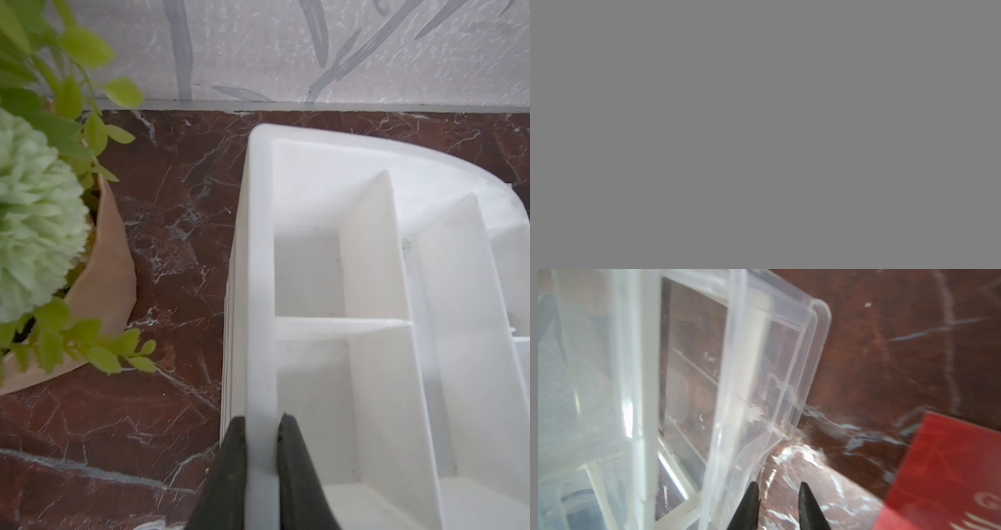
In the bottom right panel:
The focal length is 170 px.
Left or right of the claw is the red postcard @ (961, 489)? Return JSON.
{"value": "right"}

